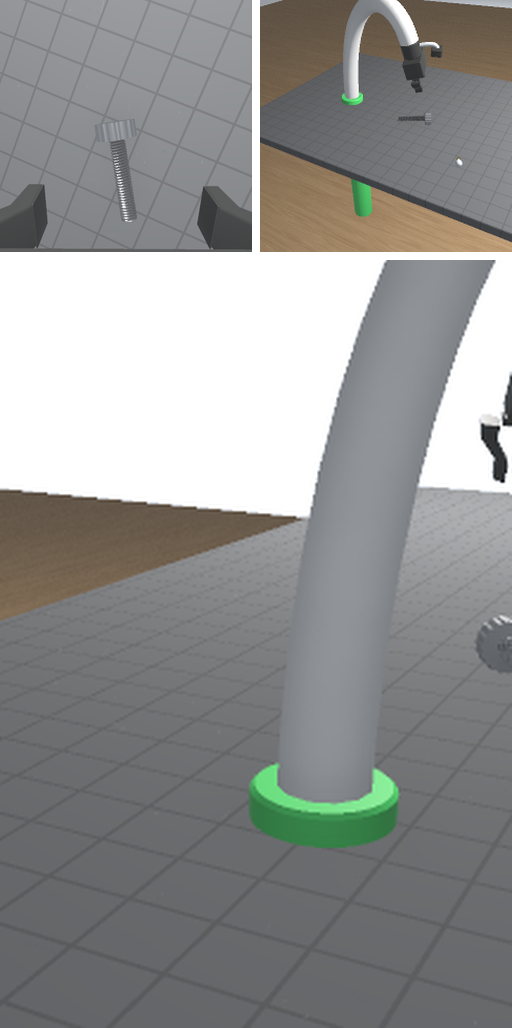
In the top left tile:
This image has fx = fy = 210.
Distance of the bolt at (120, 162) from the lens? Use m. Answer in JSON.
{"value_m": 0.247}
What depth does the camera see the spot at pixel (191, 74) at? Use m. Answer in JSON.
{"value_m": 0.264}
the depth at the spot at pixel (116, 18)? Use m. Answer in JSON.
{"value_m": 0.267}
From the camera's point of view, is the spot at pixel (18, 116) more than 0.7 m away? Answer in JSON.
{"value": false}
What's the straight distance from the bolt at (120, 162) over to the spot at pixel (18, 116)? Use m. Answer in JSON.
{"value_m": 0.155}
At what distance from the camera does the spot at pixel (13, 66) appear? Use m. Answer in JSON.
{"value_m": 0.281}
